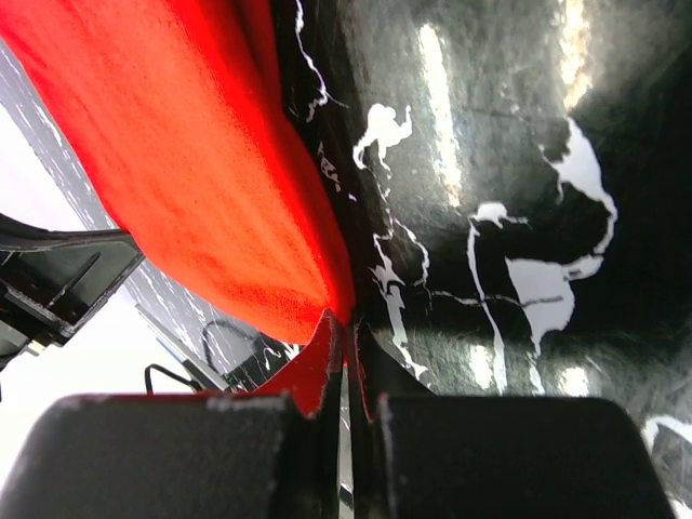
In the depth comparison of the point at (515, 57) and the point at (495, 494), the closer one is the point at (495, 494).
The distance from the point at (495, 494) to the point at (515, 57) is 2.4 inches.
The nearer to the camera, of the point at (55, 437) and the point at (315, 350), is the point at (55, 437).
